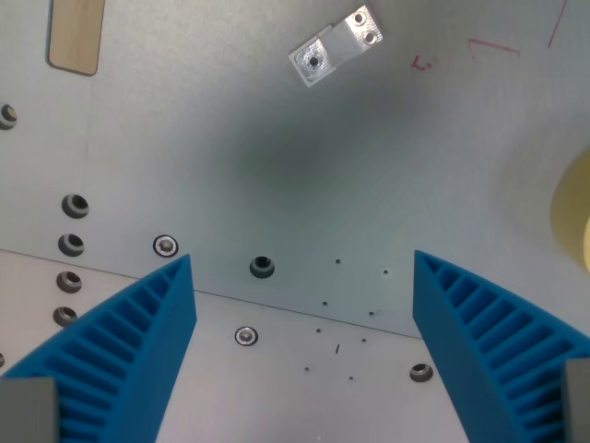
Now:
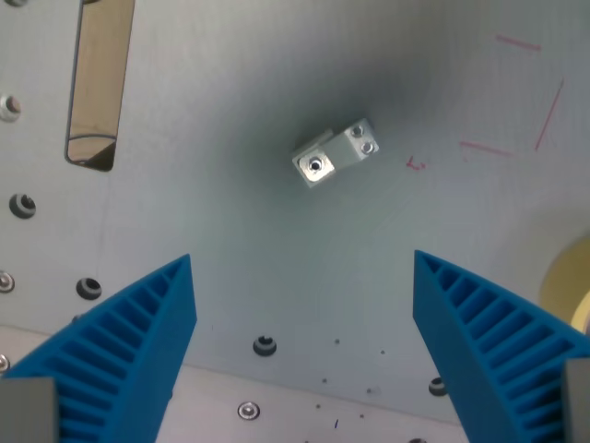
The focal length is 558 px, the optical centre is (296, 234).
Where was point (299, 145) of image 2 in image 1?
[296, 43]
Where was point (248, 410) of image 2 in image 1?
[245, 335]
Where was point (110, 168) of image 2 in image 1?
[93, 73]
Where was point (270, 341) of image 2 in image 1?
[268, 262]
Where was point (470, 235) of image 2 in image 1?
[477, 143]
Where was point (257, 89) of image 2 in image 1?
out of view
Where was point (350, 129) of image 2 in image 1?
[352, 16]
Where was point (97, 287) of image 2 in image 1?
[84, 206]
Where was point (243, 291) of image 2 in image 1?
[239, 208]
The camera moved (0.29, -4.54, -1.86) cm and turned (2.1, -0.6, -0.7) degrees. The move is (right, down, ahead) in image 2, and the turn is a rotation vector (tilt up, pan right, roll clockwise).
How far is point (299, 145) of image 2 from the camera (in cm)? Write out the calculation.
Same point in image 1: (296, 43)
Lens distortion: small
Without the rotation = (296, 43) rotated by (-2.1, 0.6, 0.7) degrees = (304, 66)
Disparity in y = 66 - 145 = -79 px
Pixels from centre = 66 - 234 = -168 px
Depth = (focal length * move down - pixels from centre * move ahead) / disparity = (558 * (-4.54) - (-168) * (-1.86)) / (-79) = (-2533.32 - 312.48) / (-79) = -2845.8 / (-79) = 36.0 cm
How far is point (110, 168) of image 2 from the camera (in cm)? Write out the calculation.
Same point in image 1: (93, 73)
Lens distortion: small
Without the rotation = (93, 73) rotated by (-2.1, 0.6, 0.7) degrees = (103, 93)
Disparity in y = 93 - 168 = -75 px
Pixels from centre = 93 - 234 = -141 px
Depth = (focal length * move down - pixels from centre * move ahead) / disparity = (558 * (-4.54) - (-141) * (-1.86)) / (-75) = (-2533.32 - 262.26) / (-75) = -2795.58 / (-75) = 37.3 cm
